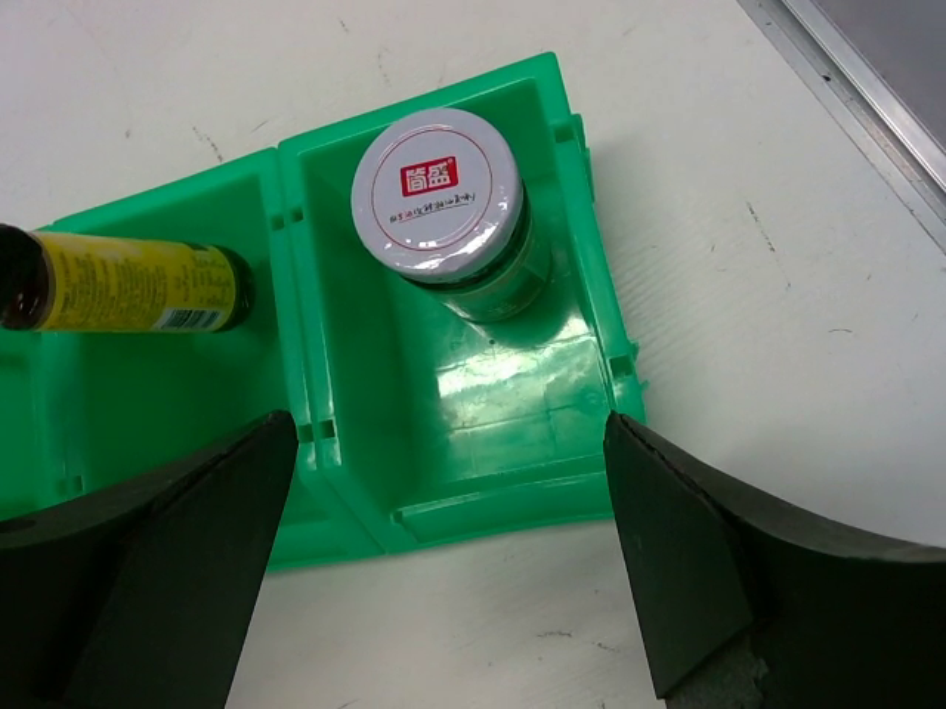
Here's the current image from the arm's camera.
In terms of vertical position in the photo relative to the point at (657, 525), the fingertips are further up.
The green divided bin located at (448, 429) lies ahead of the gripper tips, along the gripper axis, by 7.5 cm.
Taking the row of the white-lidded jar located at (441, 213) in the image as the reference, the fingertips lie below it.
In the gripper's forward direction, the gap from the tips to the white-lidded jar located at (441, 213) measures 8.3 cm.
